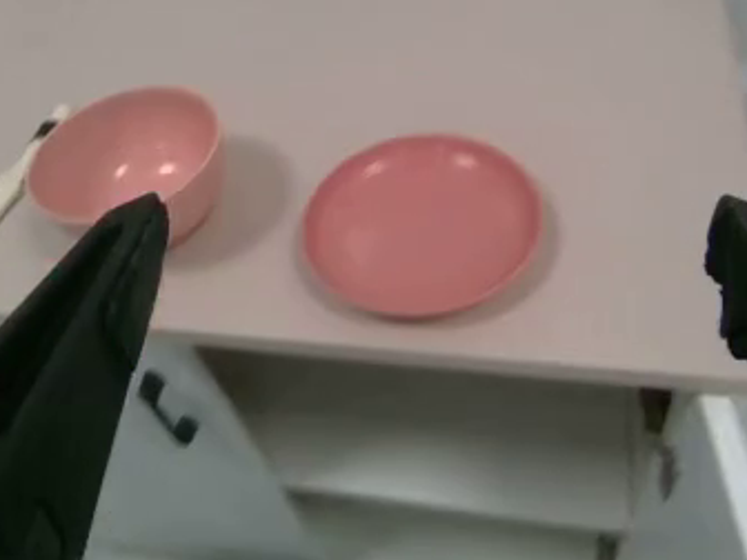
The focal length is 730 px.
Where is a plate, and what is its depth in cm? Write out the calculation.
Location: (423, 225)
Edge pixels: (301, 227), (543, 227)
Span in pixels = 543 − 301 = 242 px
Physical span ≈ 17.0 cm
Distance from the camera = focal length × physical span ÷ span in pixels = 730 × 17.0 ÷ 242 = 51.3 cm
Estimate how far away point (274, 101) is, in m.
0.66
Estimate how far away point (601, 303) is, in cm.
46.5
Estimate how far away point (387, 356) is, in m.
0.47
